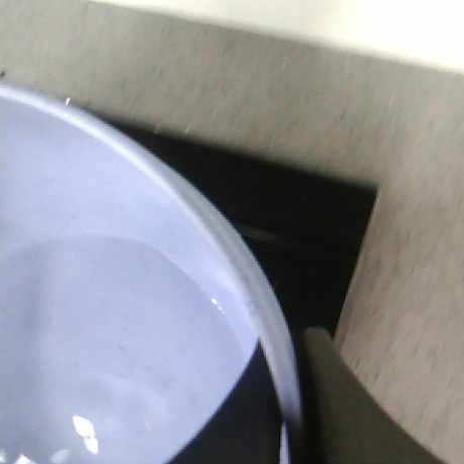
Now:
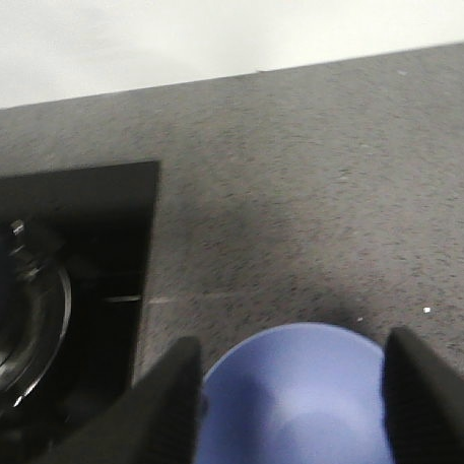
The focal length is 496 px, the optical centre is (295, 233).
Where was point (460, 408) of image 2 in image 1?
on the gripper
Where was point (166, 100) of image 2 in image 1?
[397, 89]
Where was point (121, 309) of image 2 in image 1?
hidden
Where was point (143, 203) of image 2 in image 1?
[342, 246]
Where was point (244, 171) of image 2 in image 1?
out of view
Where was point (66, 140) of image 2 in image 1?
[253, 108]
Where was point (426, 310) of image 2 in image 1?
out of view
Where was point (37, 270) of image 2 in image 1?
hidden
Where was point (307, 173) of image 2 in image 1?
out of view
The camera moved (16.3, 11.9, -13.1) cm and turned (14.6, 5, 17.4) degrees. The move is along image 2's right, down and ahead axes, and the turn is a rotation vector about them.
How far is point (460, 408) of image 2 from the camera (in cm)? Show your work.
Match in image 1: it moves with the camera, so can't triangulate
Estimated depth: about 7.9 cm
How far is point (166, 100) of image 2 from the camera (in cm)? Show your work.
Match in image 1: (397, 89)
Lens distortion: small
Corrected for the turn = (397, 89) rotated by (-14.6, -5, -17.4) degrees = (323, 202)
Shift in x = 323 - 166 = 157 px
Pixels from centre = 323 - 295 = 28 px
Depth = (focal length * move right - pixels from centre * move ahead) / shift = (496 * 16.3 - 28 * (-13.1)) / 157 = (8084.8 - (-366.8)) / 157 = 8451.6 / 157 = 53.8 cm
